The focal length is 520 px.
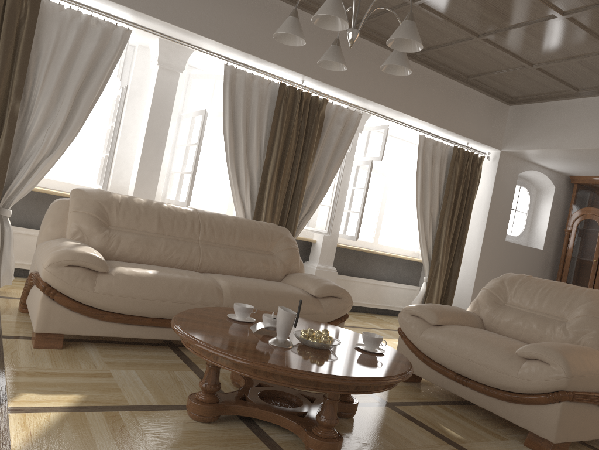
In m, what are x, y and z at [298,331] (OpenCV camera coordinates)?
(-0.01, 0.51, 2.47)

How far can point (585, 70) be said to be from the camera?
194 inches

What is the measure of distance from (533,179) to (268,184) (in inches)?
161

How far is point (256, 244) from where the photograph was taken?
161 inches

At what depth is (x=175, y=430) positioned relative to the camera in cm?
213

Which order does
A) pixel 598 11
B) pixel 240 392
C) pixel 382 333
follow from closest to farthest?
pixel 240 392, pixel 598 11, pixel 382 333

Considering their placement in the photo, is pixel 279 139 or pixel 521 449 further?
pixel 279 139

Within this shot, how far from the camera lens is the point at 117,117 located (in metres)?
4.34

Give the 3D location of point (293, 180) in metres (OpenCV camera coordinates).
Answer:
(-0.06, -0.43, 4.99)

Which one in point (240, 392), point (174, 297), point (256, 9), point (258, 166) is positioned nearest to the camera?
point (240, 392)

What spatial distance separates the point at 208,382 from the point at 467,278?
4.81 metres

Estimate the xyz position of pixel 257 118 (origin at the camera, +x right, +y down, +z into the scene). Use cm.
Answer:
(-39, -98, 479)

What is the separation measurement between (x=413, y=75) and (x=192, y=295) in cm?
359

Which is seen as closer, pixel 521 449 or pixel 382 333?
pixel 521 449

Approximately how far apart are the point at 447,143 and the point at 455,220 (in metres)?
1.01

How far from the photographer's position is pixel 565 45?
14.7 ft

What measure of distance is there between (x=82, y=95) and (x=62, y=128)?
305 mm

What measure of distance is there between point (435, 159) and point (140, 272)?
13.2 feet

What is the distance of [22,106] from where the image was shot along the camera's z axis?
3.87 m

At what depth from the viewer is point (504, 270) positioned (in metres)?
6.58

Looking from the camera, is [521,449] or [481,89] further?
[481,89]

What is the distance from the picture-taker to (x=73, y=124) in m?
4.02

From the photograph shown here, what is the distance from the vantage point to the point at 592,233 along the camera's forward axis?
21.9ft
